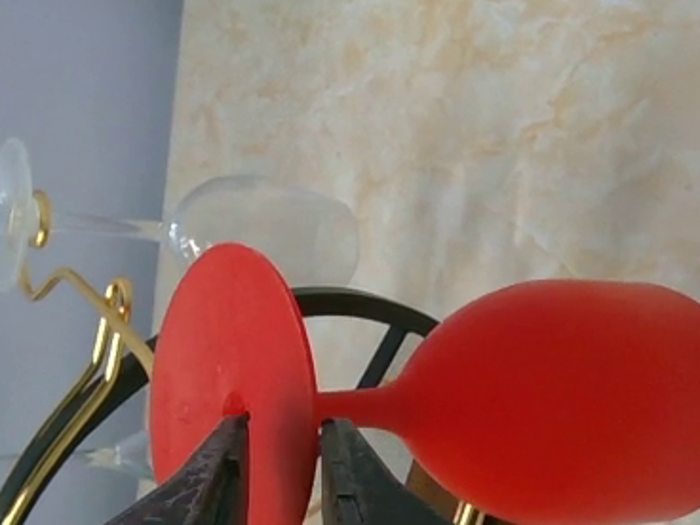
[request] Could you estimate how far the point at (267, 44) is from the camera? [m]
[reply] The depth is 0.672 m.
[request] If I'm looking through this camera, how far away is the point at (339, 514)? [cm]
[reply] That's 9.1 cm.
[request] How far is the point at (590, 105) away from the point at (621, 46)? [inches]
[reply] Close to 1.2 in.
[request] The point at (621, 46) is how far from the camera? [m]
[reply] Estimated at 0.388 m.
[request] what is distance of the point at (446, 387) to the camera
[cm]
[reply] About 18.5 cm.
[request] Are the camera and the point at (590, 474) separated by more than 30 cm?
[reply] No
